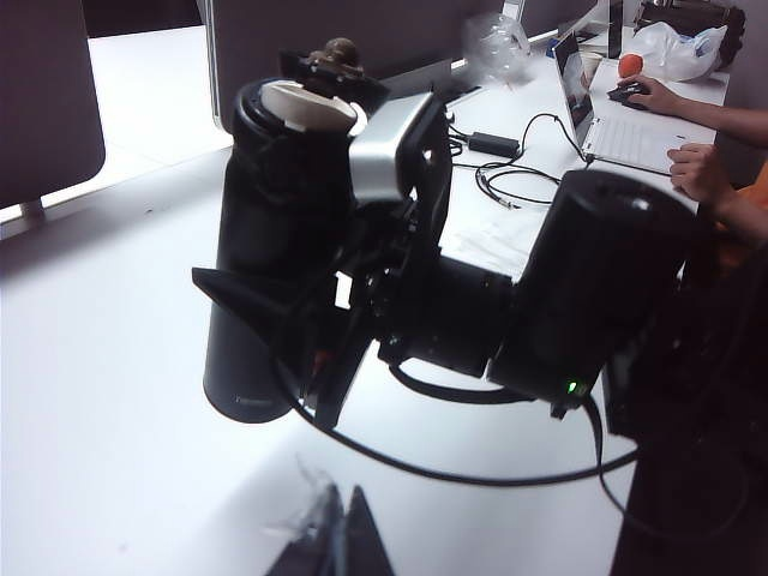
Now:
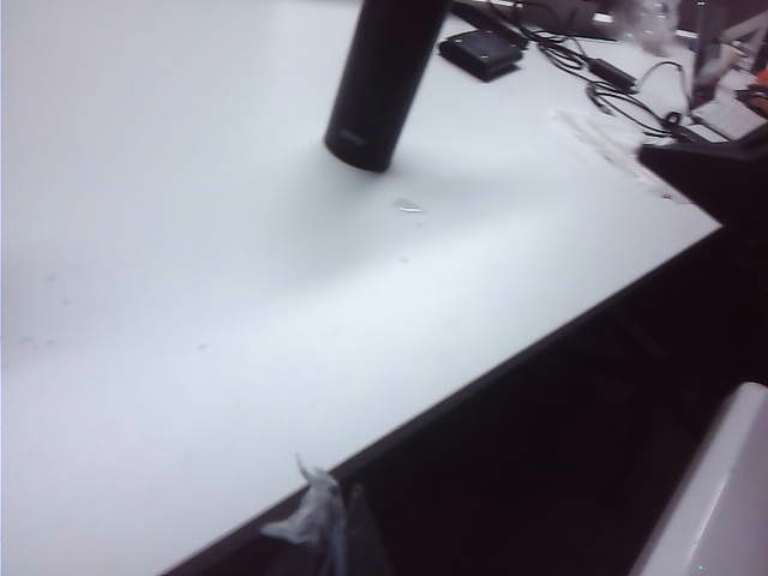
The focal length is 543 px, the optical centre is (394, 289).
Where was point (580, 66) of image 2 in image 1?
[460, 149]
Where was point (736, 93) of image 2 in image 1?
[610, 94]
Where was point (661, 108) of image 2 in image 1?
[552, 163]
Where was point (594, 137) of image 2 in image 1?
[508, 254]
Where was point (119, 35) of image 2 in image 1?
out of view
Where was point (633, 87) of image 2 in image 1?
[517, 149]
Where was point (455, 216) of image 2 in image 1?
[411, 514]
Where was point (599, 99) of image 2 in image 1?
[494, 190]
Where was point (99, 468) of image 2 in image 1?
out of view
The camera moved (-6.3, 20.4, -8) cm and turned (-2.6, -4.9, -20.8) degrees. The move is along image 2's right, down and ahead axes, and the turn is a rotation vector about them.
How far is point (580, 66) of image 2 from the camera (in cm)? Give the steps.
In image 1: (460, 149)
Lens distortion: small
Corrected for the turn = (460, 149) rotated by (2.6, 4.9, 20.8) degrees = (559, 162)
Parallax in y = 162 - 66 = 96 px
Pixels from centre = 162 - 289 = -127 px
Depth = (focal length · move down - pixels from centre · move ahead) / parallax = (543 · 20.4 - (-127) · (-8)) / 96 = (11077.2 - 1016) / 96 = 10061.2 / 96 = 104.8 cm
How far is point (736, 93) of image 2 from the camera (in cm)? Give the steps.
In image 1: (610, 94)
Lens distortion: small
Corrected for the turn = (610, 94) rotated by (2.6, 4.9, 20.8) degrees = (733, 161)
Parallax in y = 161 - 93 = 68 px
Pixels from centre = 161 - 289 = -128 px
Depth = (focal length · move down - pixels from centre · move ahead) / parallax = (543 · 20.4 - (-128) · (-8)) / 68 = (11077.2 - 1024) / 68 = 10053.2 / 68 = 147.8 cm
